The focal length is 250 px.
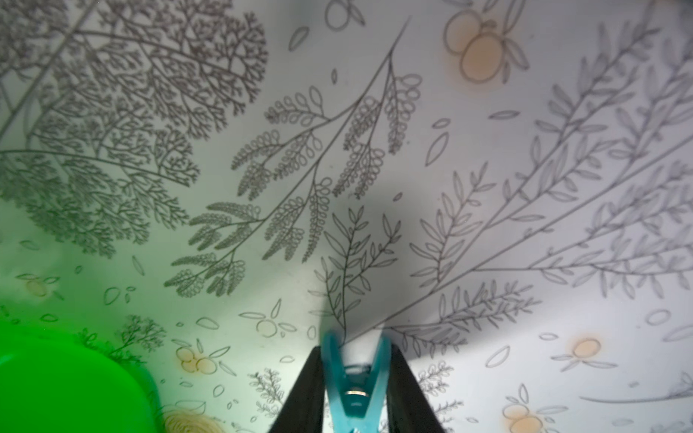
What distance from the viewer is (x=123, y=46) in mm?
69

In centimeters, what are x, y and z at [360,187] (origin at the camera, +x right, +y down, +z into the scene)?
(0.4, -0.8, 7.4)

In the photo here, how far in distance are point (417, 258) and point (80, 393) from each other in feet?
0.44

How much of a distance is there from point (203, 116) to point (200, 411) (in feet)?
0.41

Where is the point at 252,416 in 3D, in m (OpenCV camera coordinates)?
(-0.043, 0.086, 0.117)

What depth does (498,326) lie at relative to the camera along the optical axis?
86mm

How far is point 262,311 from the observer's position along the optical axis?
94 mm

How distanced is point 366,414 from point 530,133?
4.07 inches

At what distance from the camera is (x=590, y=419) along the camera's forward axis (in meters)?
0.10

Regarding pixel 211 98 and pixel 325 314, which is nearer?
pixel 211 98

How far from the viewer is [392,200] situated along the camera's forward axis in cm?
7.5

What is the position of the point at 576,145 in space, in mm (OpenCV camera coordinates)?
(61, -17, 65)

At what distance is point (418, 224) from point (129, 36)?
0.09m

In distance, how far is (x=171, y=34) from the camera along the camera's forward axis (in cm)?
6.6

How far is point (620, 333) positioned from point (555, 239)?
0.04 metres

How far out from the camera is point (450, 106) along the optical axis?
65 mm

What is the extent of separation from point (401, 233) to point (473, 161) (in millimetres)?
28

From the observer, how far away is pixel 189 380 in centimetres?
11.2

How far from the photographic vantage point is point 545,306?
0.08 m
